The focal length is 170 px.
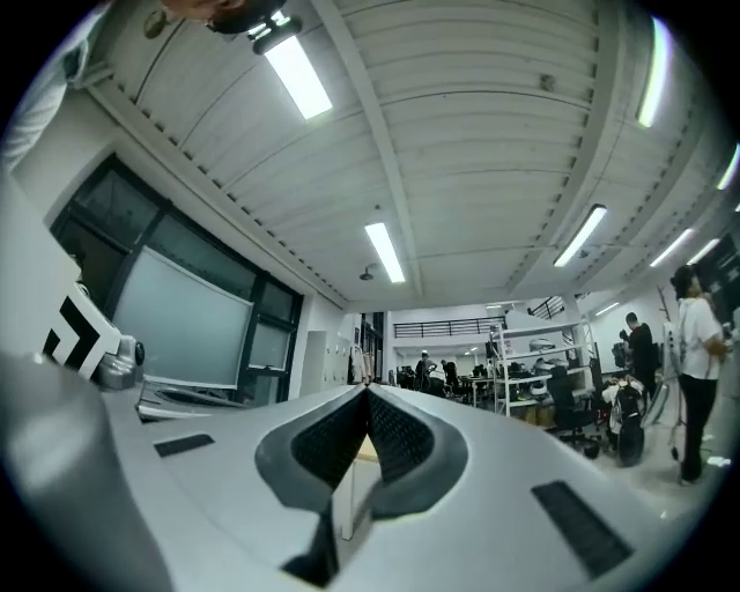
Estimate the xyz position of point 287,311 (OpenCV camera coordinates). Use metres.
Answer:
(-1.488, 0.218, 3.038)

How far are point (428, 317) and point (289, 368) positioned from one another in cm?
462.9

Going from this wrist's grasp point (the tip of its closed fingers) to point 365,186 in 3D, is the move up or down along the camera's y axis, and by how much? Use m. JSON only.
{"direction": "up", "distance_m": 1.144}

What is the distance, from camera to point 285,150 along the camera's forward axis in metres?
1.159

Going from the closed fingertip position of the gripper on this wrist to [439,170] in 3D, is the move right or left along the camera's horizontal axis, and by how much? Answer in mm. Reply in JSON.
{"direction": "right", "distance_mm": 643}

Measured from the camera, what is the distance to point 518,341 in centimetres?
270.4

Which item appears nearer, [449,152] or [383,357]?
[449,152]

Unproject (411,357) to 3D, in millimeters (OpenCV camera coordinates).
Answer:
(1557, 2144, 6189)

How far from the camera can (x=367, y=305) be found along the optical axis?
405.7cm

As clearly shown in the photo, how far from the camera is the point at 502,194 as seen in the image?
1390mm

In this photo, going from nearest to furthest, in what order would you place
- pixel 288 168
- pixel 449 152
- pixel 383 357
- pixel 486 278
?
pixel 449 152, pixel 288 168, pixel 486 278, pixel 383 357

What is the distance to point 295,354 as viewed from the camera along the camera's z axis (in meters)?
2.819

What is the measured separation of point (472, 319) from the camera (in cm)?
531.7

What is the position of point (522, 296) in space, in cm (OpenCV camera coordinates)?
(322.6, -6.6, 300.5)

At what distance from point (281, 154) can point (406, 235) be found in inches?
58.75

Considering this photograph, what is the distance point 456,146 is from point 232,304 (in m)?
3.050

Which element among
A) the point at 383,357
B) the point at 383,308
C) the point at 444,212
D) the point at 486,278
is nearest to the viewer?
the point at 444,212

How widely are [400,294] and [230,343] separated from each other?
3.162 meters

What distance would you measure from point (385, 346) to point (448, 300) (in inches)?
116.39

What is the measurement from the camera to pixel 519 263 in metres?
2.343

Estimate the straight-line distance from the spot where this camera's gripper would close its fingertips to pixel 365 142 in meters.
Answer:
1.664

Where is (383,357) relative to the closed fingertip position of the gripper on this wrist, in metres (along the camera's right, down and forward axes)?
(0.493, 1.890, 5.573)

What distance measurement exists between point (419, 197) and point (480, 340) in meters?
5.248

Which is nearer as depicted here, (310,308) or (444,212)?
(444,212)

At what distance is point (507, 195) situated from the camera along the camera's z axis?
4.550 feet

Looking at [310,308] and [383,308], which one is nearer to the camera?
[310,308]

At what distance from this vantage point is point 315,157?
124.7cm
